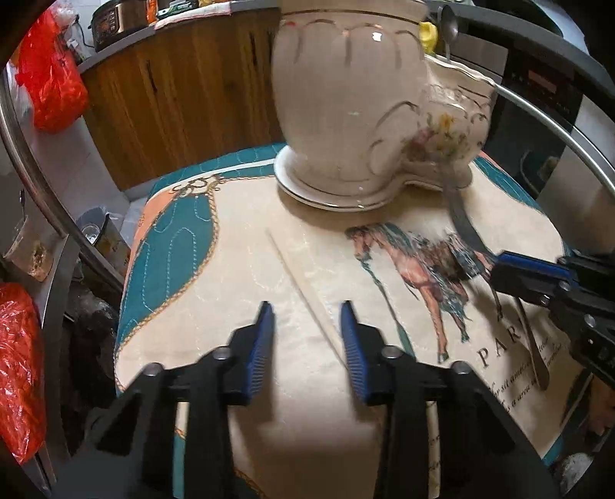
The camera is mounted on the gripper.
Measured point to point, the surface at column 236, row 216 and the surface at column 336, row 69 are 0.123 meters apart.
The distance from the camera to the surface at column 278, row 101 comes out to 0.120 meters.
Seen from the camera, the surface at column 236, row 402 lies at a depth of 0.063 meters.
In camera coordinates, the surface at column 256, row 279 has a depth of 0.141 meters.
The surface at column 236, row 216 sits 0.170 meters from the camera.
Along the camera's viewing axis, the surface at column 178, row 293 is 0.133 meters out.
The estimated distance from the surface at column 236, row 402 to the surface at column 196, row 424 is 0.019 meters.
